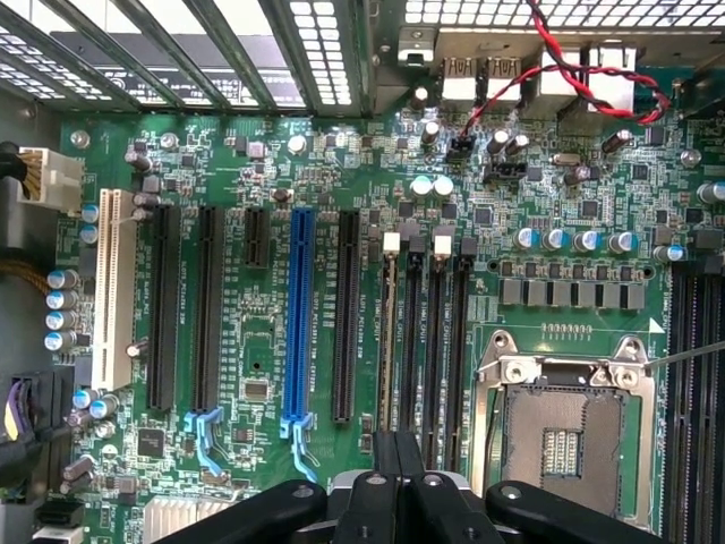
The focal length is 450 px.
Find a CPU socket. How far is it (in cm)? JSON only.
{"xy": [565, 436], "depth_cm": 19.2}
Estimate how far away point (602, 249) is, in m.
0.193
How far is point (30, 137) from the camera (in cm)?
19.6
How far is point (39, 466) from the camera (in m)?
0.185
